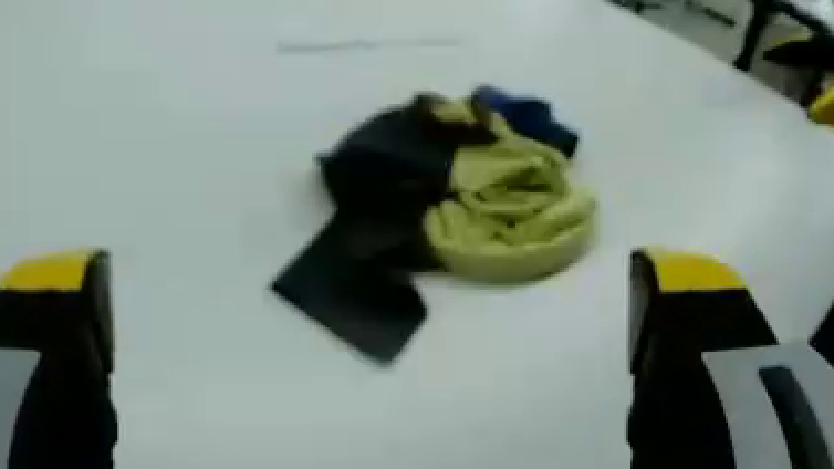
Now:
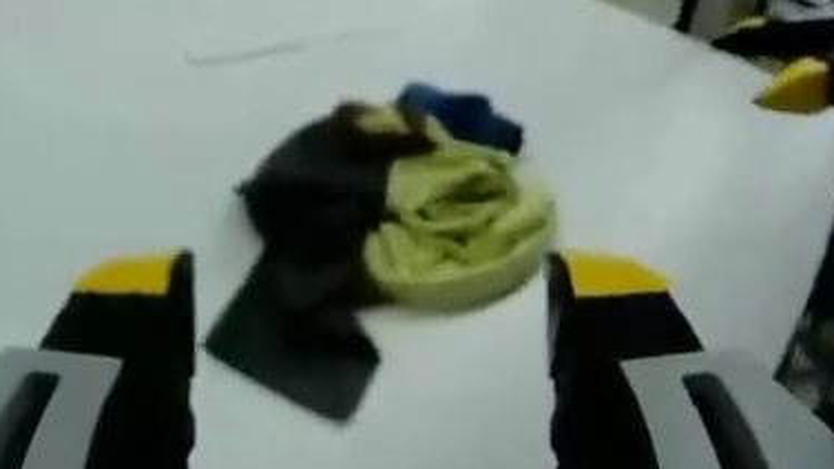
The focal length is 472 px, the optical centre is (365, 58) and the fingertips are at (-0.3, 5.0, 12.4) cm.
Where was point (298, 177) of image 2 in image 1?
[378, 151]
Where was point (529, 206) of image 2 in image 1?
[575, 202]
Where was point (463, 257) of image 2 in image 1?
[511, 238]
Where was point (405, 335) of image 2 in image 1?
[451, 298]
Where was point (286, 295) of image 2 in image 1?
[353, 250]
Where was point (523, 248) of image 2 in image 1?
[566, 237]
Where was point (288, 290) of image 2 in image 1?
[355, 247]
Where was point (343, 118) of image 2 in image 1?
[420, 106]
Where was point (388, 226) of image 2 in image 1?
[448, 203]
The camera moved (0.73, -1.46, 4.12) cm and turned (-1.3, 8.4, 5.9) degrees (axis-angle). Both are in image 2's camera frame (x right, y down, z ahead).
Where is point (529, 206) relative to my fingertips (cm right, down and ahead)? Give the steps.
Match in image 1: (575, 202)
Lens distortion: large, but it mostly cancels out here
With the camera's turn undone = (575, 202) rotated by (1.3, -8.4, -5.9) degrees = (508, 166)
Shift in y = 166 − 206 = -40 px
Pixels from centre = 166 − 58 = 108 px
Depth = (focal length × move down − pixels from centre × move ahead) / shift = (472 × (-1.46) − 108 × 4.12) / (-40) = (-689.12 − 444.96) / (-40) = -1134.08 / (-40) = 28.4 cm
Right of the camera ≈ 10.8 cm
Down from the camera ≈ 9.7 cm
Offset = (right, down, depth) − fingertips = (10.8, 9.7, 28.4) − (-0.3, 5.0, 12.4) = (11.1, 4.7, 16.0) cm
Between the fingers? no
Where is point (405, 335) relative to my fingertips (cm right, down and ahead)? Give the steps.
Match in image 1: (451, 298)
Lens distortion: too large to triangulate
Depth by eye ≈ 22.0 cm
Right of the camera ≈ 2.2 cm
Down from the camera ≈ 14.8 cm
Offset = (right, down, depth) − fingertips = (2.2, 14.8, 22.0) − (-0.3, 5.0, 12.4) = (2.5, 9.8, 9.6) cm
Between the fingers? no
